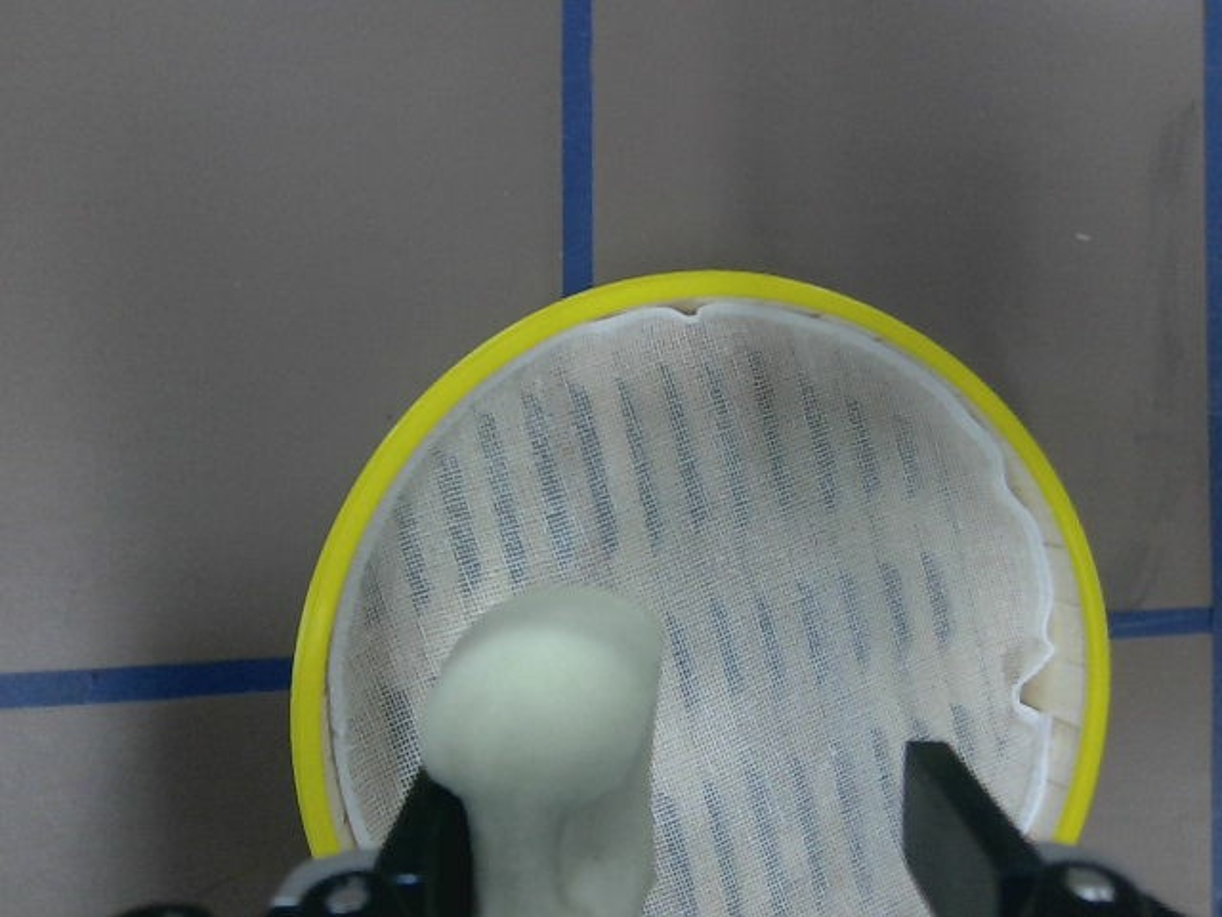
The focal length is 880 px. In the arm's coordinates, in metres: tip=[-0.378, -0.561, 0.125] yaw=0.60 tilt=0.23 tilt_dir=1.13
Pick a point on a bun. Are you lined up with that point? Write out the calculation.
Bun: pixel (550, 734)
Spot straight below the gripper: (660, 747)
Error right in the image ~ -0.024 m
Error up in the image ~ 0.008 m
Image right, in the arm's axes = (cos(yaw), sin(yaw)) = (cos(0.60), sin(0.60)) = (0.825, 0.565)
Image up, in the arm's axes = (-sin(yaw), cos(yaw)) = (-0.565, 0.825)
Move = error right * image right + error up * image up = -0.024 * (0.825, 0.565) + 0.008 * (-0.565, 0.825) = (-0.024, -0.007) m
Goal = tip + move = (-0.378, -0.561) + (-0.024, -0.007) = (-0.402, -0.568) m
Length of the move = sqrt((-0.024)**2 + (-0.007)**2) = 0.025 m
Lined up (within 0.02 m)? 0.025 >= 0.02, so no
